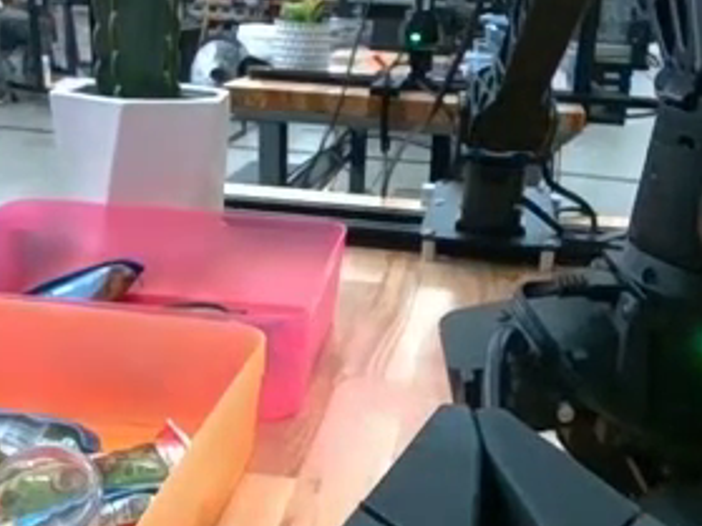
How far is the spot at x=41, y=290 away from the spot at x=117, y=23?
Options: 14 cm | 22 cm
22 cm
Of the spot at x=41, y=290 and the spot at x=491, y=169, which has the smaller depth?
Options: the spot at x=491, y=169 | the spot at x=41, y=290
the spot at x=41, y=290
For the log: distance between the spot at x=491, y=169 and the spot at x=18, y=469?
Options: 51 cm | 108 cm
51 cm
In terms of distance from the camera, by what margin does the spot at x=114, y=31 exceed the spot at x=283, y=408?
Options: 12 cm | 18 cm
18 cm
distance camera the spot at x=18, y=469
Options: 34 cm | 16 cm
34 cm
What depth does the camera see the spot at x=117, y=23 at?
Options: 65 cm | 97 cm
65 cm
Depth to the spot at x=54, y=320, please.
Options: 401 cm | 45 cm | 93 cm | 193 cm
45 cm
